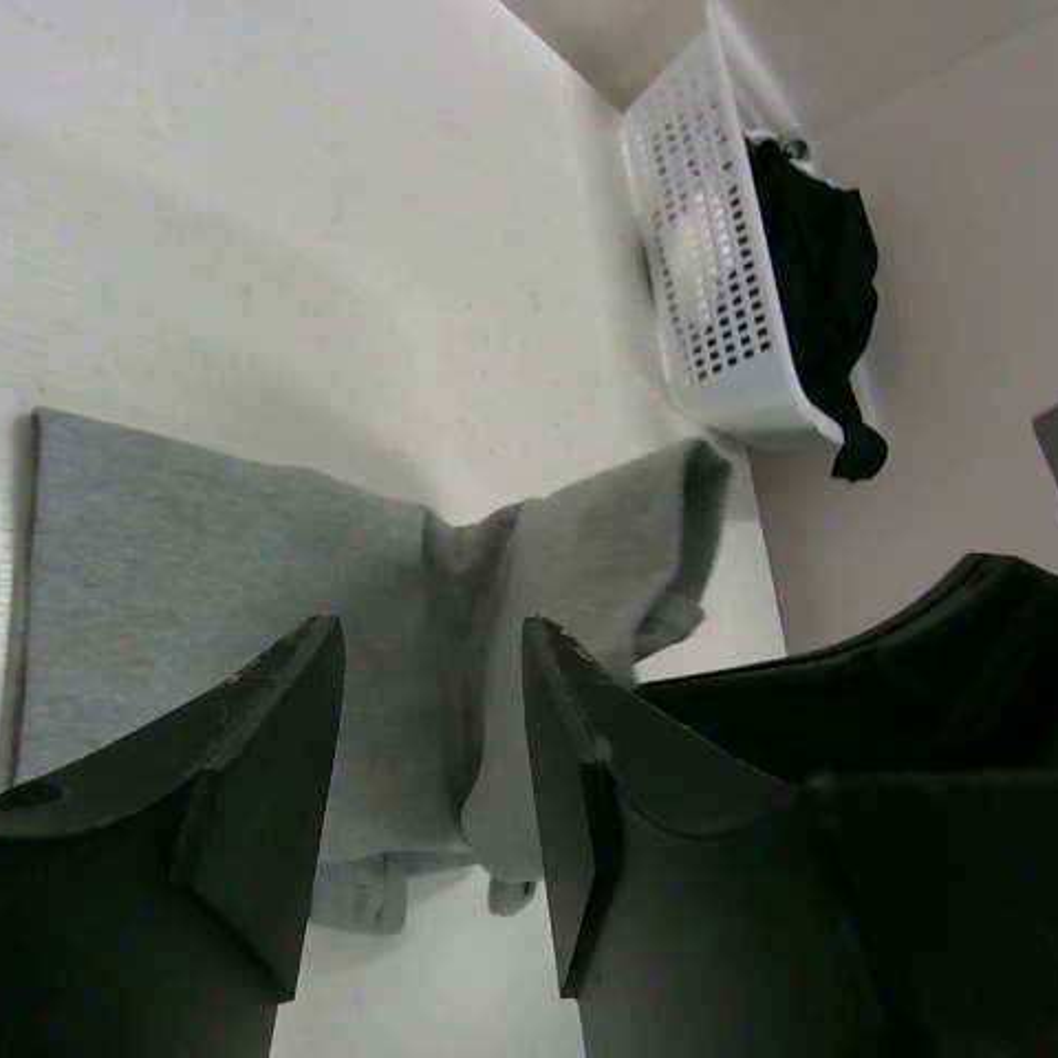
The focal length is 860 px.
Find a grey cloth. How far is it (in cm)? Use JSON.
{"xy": [179, 556], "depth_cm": 30.4}
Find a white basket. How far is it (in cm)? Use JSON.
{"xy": [728, 362], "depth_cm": 63.6}
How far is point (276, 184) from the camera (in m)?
0.391
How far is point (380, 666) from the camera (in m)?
0.368
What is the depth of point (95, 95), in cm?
32.4
